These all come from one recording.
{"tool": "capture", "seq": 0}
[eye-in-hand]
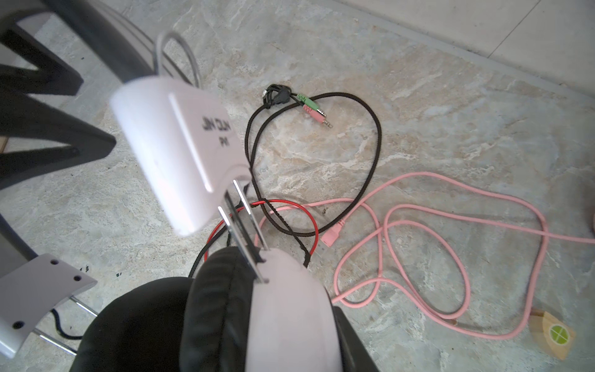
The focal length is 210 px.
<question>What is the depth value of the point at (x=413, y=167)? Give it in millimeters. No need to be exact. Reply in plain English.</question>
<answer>I'd say 265 mm.</answer>
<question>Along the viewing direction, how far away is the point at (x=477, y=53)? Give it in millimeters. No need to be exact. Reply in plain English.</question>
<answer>About 301 mm from the camera.</answer>
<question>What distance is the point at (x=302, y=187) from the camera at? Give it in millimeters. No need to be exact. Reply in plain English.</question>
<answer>About 273 mm.</answer>
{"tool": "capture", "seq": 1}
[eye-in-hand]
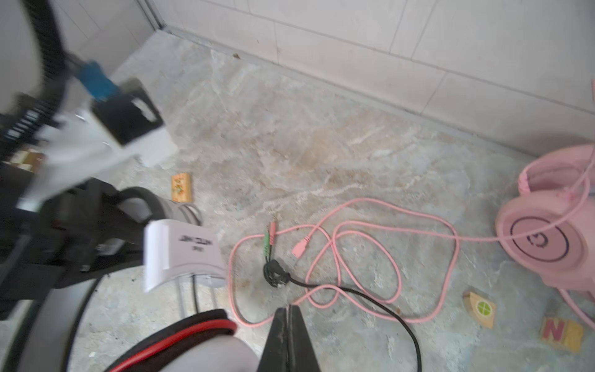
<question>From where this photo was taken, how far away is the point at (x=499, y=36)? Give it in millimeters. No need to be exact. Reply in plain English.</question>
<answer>It's 279 mm away.</answer>
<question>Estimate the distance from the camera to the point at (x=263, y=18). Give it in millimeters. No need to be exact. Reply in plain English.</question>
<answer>The point at (x=263, y=18) sits about 435 mm away.</answer>
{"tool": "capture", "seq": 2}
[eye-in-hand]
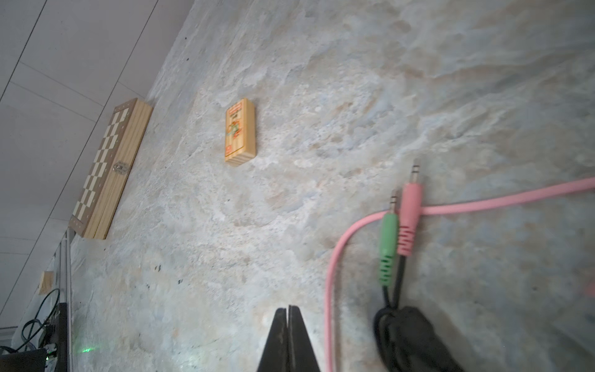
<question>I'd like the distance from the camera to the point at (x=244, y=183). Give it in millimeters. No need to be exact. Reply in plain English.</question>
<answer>It's roughly 198 mm from the lens.</answer>
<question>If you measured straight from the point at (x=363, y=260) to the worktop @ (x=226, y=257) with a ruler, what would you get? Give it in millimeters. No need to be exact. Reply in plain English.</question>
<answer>Approximately 119 mm.</answer>
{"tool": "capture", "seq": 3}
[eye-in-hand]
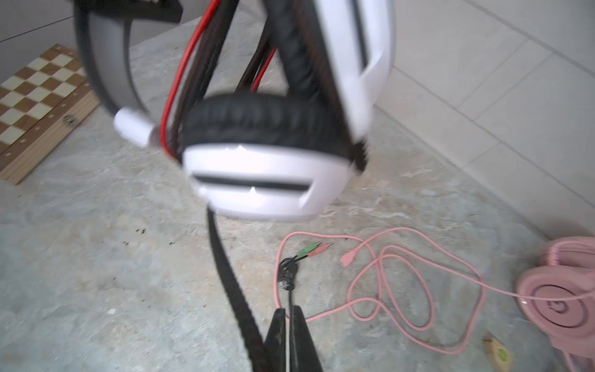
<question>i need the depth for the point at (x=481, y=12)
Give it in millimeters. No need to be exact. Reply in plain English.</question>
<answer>Approximately 312 mm.</answer>
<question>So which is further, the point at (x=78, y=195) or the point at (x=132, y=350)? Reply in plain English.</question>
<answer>The more distant is the point at (x=78, y=195).</answer>
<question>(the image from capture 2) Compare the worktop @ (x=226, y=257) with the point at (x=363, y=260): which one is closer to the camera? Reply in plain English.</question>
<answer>The point at (x=363, y=260), I think.</answer>
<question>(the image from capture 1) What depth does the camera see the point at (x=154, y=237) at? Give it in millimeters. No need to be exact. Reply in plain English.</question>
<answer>About 127 mm.</answer>
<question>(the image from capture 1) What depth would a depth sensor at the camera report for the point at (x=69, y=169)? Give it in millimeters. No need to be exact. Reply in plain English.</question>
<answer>132 mm, roughly.</answer>
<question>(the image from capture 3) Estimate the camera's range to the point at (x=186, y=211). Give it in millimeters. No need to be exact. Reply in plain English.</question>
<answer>The camera is 337 mm from the point at (x=186, y=211).</answer>
